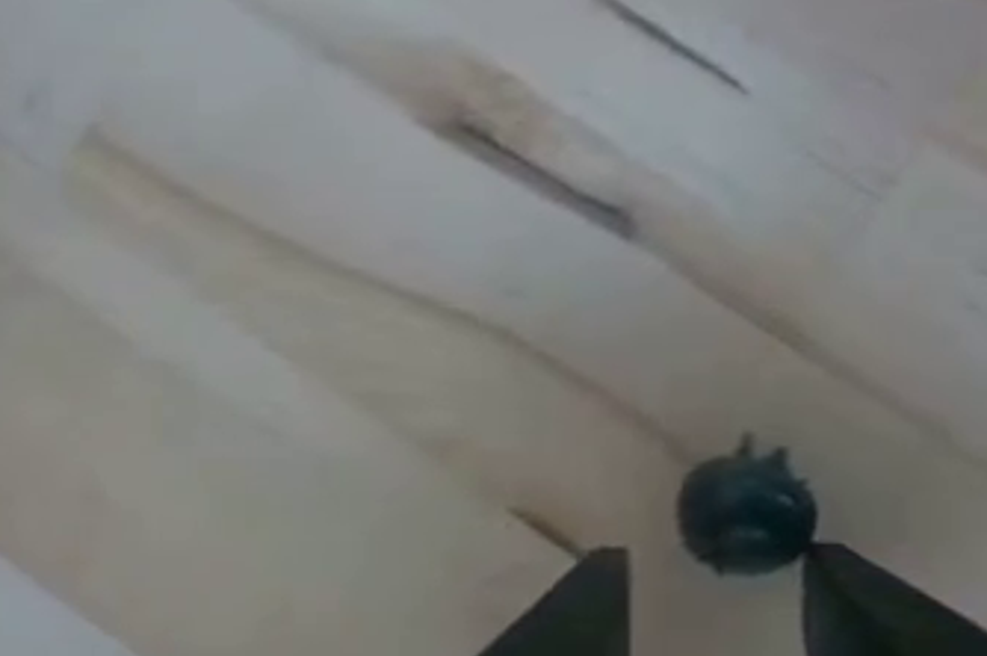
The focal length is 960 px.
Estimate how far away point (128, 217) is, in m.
0.12
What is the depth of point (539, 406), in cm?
11.7
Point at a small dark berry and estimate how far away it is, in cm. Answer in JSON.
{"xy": [746, 506], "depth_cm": 11.0}
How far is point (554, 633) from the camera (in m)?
0.08
